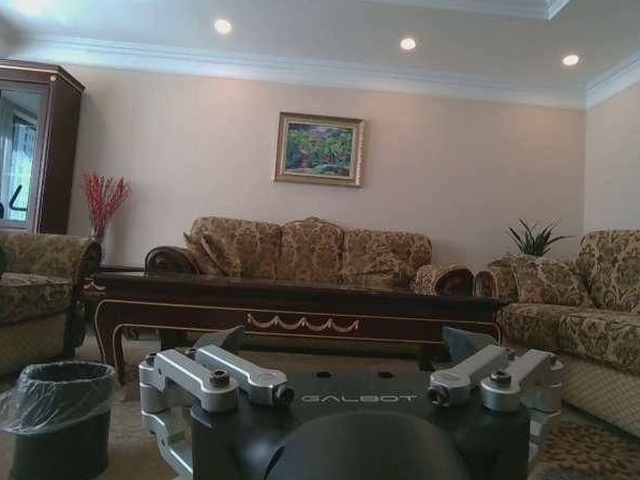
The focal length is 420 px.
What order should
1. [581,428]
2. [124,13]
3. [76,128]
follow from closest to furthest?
[581,428] < [124,13] < [76,128]

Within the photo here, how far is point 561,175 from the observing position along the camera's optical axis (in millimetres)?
3805

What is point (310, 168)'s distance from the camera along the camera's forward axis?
368.2 centimetres

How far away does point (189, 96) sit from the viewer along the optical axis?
12.060 ft

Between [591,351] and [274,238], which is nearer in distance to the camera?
[591,351]

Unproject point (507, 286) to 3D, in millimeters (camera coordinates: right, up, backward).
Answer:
(1110, -277, -2460)

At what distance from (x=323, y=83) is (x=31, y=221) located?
8.563 ft

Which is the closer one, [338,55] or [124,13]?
[124,13]

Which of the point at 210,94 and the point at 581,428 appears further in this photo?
the point at 210,94

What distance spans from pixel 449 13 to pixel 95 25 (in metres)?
2.77

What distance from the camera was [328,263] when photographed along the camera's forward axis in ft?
10.91

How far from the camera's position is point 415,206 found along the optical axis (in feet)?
12.17

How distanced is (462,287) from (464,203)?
4.171 ft

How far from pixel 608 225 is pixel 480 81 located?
1.66 m

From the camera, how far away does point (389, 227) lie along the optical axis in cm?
368.4

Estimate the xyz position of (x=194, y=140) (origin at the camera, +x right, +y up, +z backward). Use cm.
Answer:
(-109.2, 86.4, -365.0)

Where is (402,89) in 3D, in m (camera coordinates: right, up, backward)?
(0.750, 1.369, -3.786)

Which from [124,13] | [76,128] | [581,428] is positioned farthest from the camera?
[76,128]

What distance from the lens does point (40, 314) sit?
182.7 centimetres

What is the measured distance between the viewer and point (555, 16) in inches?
112.38

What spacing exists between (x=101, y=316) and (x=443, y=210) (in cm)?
292.8

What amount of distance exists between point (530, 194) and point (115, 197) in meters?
3.63

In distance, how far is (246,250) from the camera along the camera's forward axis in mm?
3275
